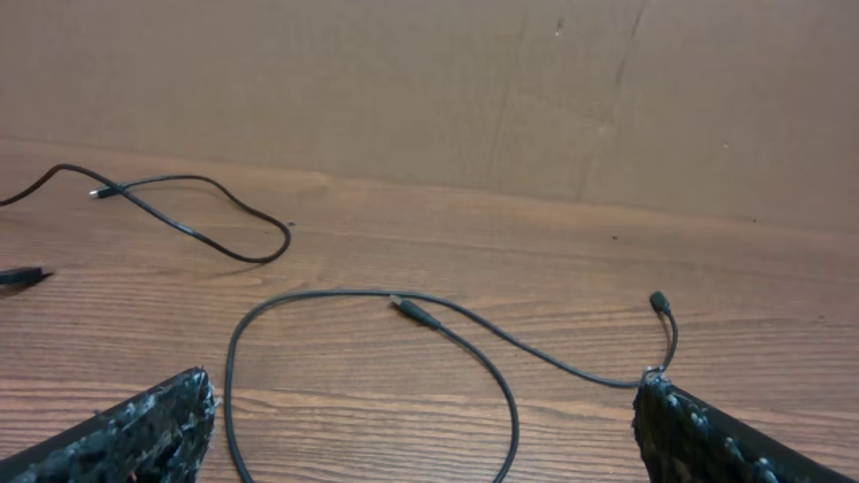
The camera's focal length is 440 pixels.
### Does the small plug seen at column 407, row 307 lie closer than 20 inches to the tips of the claw? True or false?
true

